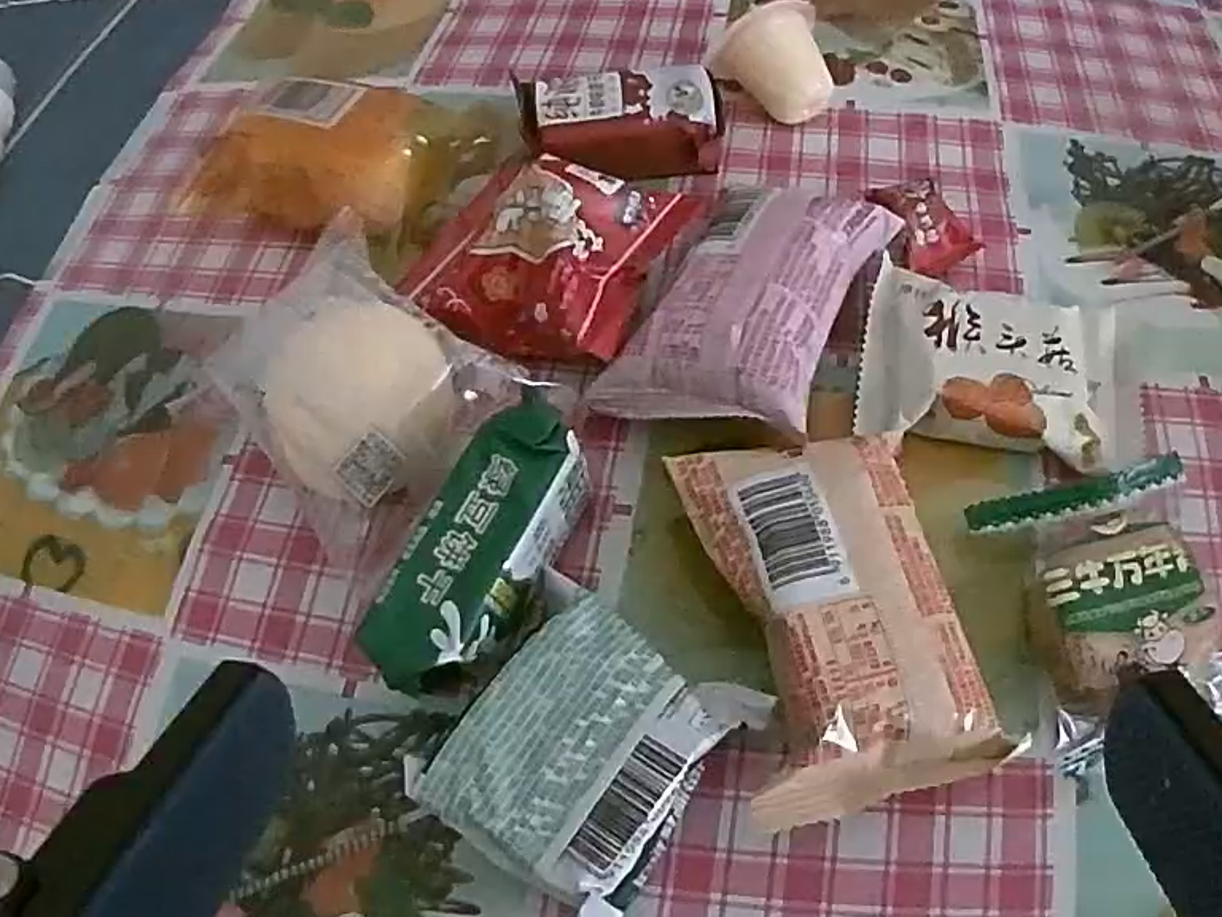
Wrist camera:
Operator: Suppose something hits the barcode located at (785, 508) on the side opposite the green packet located at (457, 594). Does the barcode move right or left in the image?
[A] left
[B] right
Robot: A
Operator: If a flashlight at the red packet located at (537, 271) were aimed straight at the pink packet located at (732, 343), which way across the photo would its beam point, left or right?
[A] right
[B] left
Robot: A
Operator: If the photo is trimmed a little at a time from the top, which of the red packet located at (537, 271) or the barcode gets cut off first?
[A] the barcode
[B] the red packet
Robot: B
